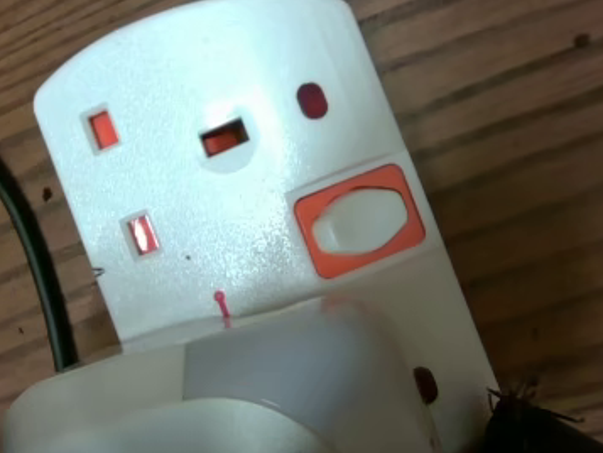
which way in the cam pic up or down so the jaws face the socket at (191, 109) Up.
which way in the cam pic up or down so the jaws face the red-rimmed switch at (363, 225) Up.
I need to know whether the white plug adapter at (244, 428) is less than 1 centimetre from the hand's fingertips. No.
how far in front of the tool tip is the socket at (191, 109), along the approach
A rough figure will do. 3 centimetres.
